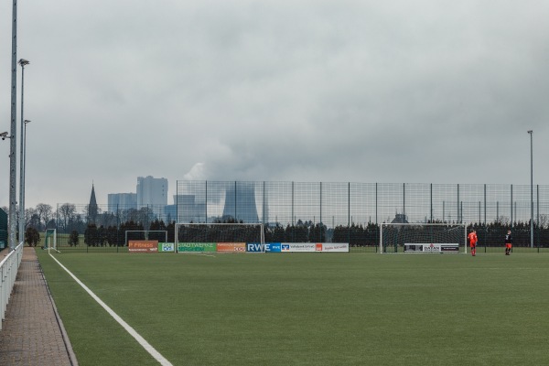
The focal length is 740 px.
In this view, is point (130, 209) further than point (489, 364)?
Yes

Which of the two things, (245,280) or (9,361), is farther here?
(245,280)

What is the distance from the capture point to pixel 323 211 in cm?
6531

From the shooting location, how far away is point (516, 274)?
26938 mm

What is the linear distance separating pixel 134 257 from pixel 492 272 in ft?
79.6

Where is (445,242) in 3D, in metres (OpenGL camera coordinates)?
(14.06, -4.94, -60.75)

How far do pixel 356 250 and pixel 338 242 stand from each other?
175 cm

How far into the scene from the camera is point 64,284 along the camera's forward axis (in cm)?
2239

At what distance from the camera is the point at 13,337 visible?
11258mm

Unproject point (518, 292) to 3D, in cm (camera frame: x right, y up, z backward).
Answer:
(635, -285, -1919)

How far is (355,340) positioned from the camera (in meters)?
10.7

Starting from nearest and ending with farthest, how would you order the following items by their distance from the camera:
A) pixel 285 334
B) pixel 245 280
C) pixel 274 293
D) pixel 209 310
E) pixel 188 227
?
pixel 285 334 < pixel 209 310 < pixel 274 293 < pixel 245 280 < pixel 188 227

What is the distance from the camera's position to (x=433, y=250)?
192ft

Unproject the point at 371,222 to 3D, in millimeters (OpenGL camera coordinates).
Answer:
(8627, -3524, -65250)

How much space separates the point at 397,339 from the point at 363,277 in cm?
1429

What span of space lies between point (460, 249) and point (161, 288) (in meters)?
46.8

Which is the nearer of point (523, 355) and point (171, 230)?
point (523, 355)

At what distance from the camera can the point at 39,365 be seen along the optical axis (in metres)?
8.84

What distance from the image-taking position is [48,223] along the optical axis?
74750 mm

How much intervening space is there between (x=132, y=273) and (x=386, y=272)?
976 centimetres

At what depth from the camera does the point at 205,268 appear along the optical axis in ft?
103

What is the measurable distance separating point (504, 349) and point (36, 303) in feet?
34.8

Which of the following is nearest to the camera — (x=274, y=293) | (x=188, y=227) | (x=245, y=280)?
(x=274, y=293)
